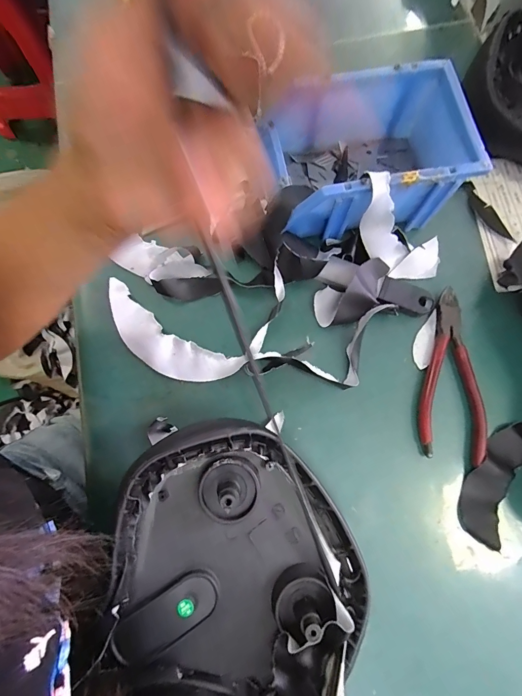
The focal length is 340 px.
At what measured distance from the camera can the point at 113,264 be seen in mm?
318

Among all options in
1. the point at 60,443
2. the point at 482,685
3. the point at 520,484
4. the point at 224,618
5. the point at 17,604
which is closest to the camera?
the point at 17,604

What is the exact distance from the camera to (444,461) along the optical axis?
0.963ft

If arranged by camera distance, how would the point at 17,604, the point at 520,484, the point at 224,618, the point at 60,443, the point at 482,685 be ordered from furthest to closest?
the point at 60,443 > the point at 520,484 > the point at 482,685 > the point at 224,618 > the point at 17,604

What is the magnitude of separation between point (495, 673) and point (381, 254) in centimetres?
34.6

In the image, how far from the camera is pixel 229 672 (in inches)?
8.48

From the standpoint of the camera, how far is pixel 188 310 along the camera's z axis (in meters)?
0.33

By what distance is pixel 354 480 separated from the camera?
11.43 inches

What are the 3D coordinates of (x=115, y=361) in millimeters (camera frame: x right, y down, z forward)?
(-132, 12, 309)

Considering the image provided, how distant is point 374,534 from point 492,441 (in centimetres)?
13.1

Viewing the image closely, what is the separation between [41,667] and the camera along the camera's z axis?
15.4 cm

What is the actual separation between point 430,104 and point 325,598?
43.1cm

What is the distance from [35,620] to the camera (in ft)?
0.50

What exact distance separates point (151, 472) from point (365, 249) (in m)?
0.27

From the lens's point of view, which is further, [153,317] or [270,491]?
[153,317]

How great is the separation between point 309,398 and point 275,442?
0.257ft

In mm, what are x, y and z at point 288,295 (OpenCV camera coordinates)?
(26, -49, 325)

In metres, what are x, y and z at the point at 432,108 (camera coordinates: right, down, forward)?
(0.166, -0.232, 0.334)

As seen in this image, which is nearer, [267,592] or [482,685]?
[267,592]

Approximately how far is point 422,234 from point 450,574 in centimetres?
30.8

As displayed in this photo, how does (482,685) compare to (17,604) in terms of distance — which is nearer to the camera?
(17,604)

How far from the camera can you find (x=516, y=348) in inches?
13.35

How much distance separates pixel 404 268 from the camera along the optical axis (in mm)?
334
